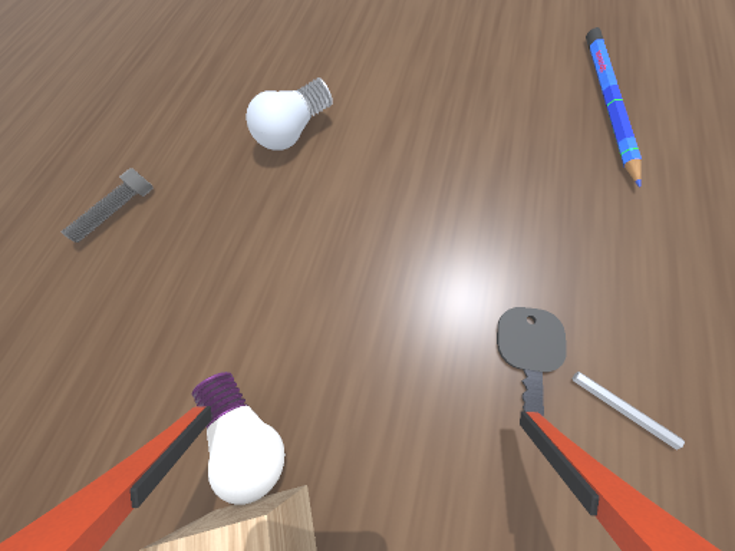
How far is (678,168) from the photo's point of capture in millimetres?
160

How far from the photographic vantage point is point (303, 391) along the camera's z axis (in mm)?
140

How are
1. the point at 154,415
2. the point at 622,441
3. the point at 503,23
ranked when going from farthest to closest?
the point at 503,23 → the point at 154,415 → the point at 622,441

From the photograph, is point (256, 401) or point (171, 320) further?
point (171, 320)

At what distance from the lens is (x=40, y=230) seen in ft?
0.65

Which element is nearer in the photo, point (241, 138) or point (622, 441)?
point (622, 441)

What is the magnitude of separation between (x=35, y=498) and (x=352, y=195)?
203 mm

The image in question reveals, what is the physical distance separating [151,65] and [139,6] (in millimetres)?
100

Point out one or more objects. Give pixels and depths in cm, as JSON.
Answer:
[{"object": "bulb", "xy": [237, 444], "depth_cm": 11.1}, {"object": "key", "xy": [531, 349], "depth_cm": 13.2}, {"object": "pencil", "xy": [615, 105], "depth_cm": 17.1}, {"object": "bolt", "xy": [108, 205], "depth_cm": 18.6}]

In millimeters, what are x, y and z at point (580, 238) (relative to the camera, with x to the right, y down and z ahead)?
(103, -18, 152)

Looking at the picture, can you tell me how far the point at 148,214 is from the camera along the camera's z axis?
19.3cm

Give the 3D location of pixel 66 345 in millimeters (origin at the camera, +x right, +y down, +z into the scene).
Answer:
(-158, 37, 164)

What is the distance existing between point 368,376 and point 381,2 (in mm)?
285

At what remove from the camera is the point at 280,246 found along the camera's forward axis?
172mm

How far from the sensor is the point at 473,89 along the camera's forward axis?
19.9cm

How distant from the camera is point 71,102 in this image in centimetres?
24.9

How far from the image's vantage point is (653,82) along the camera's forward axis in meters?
0.18

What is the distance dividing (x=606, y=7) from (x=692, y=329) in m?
0.22
